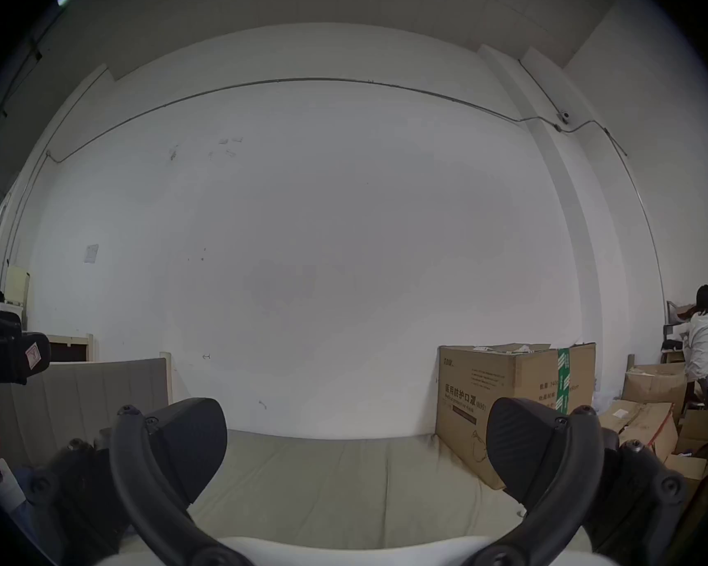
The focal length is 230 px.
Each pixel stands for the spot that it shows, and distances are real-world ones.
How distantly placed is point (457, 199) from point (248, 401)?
1.75 metres

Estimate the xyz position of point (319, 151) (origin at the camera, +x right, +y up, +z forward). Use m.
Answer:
(-0.228, 0.873, 1.390)

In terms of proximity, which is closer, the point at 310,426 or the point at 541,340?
the point at 310,426

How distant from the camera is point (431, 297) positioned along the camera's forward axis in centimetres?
124.0

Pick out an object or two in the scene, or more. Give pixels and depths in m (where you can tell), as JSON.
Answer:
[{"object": "person", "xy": [706, 339]}, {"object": "tall cardboard box", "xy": [488, 380], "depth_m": 0.712}]

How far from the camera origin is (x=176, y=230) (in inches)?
47.17

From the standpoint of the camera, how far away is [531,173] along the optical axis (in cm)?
156.1

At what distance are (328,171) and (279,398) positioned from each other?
1.34 meters

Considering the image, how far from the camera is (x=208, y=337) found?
1091 millimetres

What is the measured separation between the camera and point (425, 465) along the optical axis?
73.4 centimetres

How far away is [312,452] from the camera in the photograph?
2.810ft

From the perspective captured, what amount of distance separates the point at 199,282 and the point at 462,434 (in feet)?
5.08

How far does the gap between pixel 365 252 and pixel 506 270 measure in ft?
3.09

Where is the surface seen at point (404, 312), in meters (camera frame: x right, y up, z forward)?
(0.268, -0.157, 1.211)

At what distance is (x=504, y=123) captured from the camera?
5.537ft

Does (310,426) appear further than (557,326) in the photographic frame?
No

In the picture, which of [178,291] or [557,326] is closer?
[178,291]

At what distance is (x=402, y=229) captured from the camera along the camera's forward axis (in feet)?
4.29
